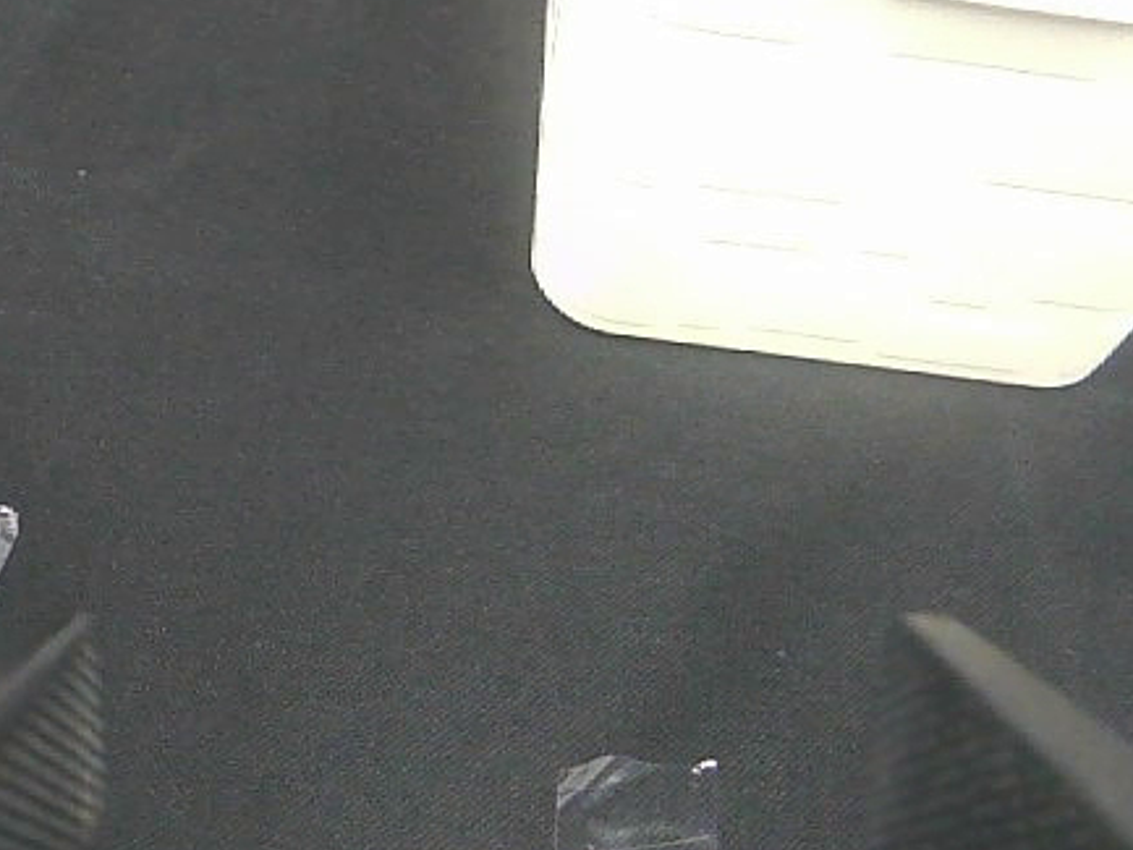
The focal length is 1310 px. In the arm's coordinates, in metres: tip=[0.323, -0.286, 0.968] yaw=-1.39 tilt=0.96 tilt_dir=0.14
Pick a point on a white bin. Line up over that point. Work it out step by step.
White bin: at (883, 155)
Going straight down, the gripper lands: below the picture
Error right in the picture ≈ 0.130 m
Error up in the picture ≈ 0.225 m
Picture right, in the arm's axes = (cos(yaw), sin(yaw)) = (cos(-1.39), sin(-1.39)) = (0.180, -0.984)
Picture up, in the arm's axes = (-sin(yaw), cos(yaw)) = (0.984, 0.180)
Move = error right × picture right + error up × picture up = 0.130 × (0.180, -0.984) + 0.225 × (0.984, 0.180) = (0.245, -0.087) m
Target = tip + move = (0.323, -0.286) + (0.245, -0.087) = (0.568, -0.373) m
Length of the move = √(0.245² + (-0.087)²) = 0.260 m
Already lined up (within 0.02 m)? 0.260 ≥ 0.02, so no
